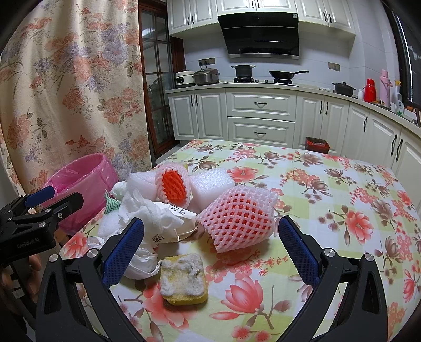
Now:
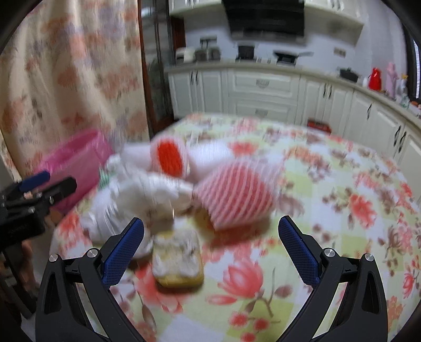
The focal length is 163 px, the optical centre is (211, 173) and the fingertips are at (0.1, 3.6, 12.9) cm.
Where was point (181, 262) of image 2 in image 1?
[187, 283]
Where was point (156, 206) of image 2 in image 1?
[162, 232]
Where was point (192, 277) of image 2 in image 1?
[197, 296]
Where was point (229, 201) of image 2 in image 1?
[230, 225]
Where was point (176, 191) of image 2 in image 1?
[180, 217]
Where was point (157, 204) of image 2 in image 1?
[164, 230]
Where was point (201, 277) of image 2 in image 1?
[205, 296]
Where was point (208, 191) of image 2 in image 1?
[210, 216]
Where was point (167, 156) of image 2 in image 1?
[171, 185]
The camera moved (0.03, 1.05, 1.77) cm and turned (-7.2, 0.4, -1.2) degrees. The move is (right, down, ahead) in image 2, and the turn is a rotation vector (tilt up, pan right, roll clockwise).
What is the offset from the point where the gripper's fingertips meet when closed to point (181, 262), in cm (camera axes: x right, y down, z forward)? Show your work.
Match in image 1: (187, 283)
Lens distortion: too large to triangulate
Estimated depth ≈ 15.0 cm
Right of the camera ≈ -3.1 cm
Down from the camera ≈ 9.3 cm
From the fingertips = (right, down, depth) − fingertips = (-3.1, 9.3, 15.0) − (0.1, 3.6, 12.9) = (-3.2, 5.7, 2.1) cm
Would closing now pinch that exact spot? no
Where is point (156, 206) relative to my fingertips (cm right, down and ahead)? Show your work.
Match in image 1: (162, 232)
Lens distortion: small
Without the rotation = (162, 232) rotated by (7.2, -0.4, 1.2) degrees = (162, 209)
Parallax in x = 162 − 156 = 6 px, too small to triangulate
Estimated depth ≈ 18.8 cm
Right of the camera ≈ -6.8 cm
Down from the camera ≈ 4.0 cm
From the fingertips = (right, down, depth) − fingertips = (-6.8, 4.0, 18.8) − (0.1, 3.6, 12.9) = (-6.9, 0.4, 5.9) cm
Would closing now pinch that exact spot? no
